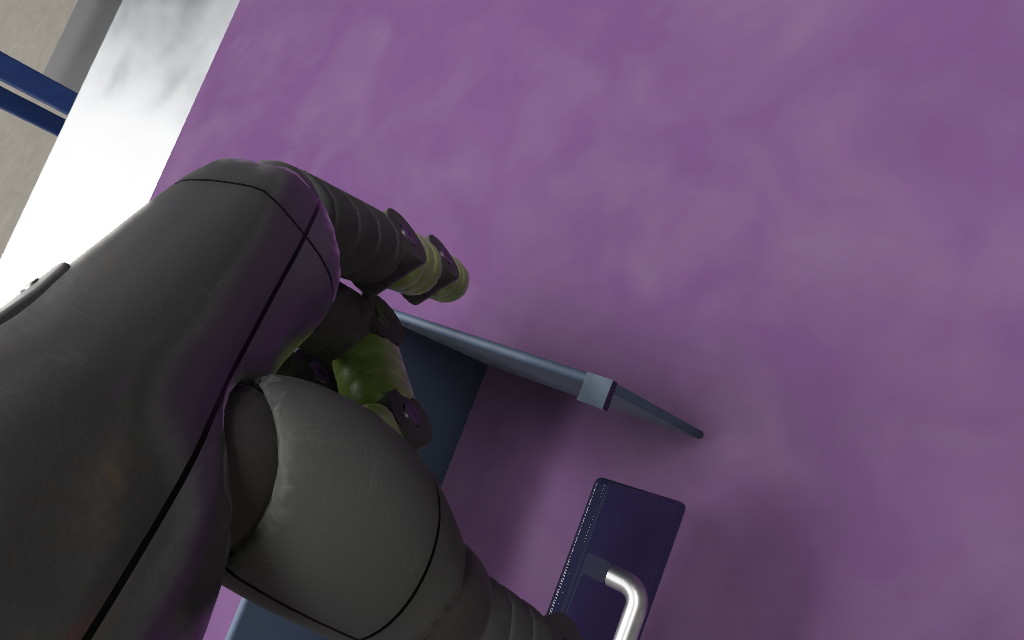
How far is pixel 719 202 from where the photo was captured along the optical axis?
286 mm

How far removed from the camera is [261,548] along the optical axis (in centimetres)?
9.4

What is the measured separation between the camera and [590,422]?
286mm

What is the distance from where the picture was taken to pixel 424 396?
0.959 ft

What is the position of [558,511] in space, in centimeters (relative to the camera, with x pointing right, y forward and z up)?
(1.7, 28.2, -7.1)

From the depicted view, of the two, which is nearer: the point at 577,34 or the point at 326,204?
the point at 326,204

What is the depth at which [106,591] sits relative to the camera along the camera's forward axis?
0.229 ft

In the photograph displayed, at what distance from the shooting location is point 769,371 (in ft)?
0.843

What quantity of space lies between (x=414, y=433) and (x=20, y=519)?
0.102 meters

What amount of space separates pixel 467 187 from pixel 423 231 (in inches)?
1.17

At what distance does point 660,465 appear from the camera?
267 mm

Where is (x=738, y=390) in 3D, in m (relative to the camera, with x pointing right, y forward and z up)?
(0.077, 0.261, -0.024)

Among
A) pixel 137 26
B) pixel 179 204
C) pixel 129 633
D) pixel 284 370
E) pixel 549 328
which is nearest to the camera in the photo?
pixel 129 633

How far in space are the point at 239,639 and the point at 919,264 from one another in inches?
9.83

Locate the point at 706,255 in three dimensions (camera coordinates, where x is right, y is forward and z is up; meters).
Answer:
(0.072, 0.282, 0.024)

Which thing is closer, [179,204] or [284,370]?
[179,204]

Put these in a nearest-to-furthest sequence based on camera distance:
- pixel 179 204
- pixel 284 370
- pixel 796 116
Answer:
pixel 179 204 < pixel 284 370 < pixel 796 116

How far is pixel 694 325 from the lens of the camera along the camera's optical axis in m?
0.276

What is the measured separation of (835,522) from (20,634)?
0.222 meters

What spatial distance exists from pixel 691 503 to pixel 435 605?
0.532 ft

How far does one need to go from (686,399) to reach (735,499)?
1.50 inches

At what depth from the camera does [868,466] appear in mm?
233

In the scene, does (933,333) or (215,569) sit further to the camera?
(933,333)
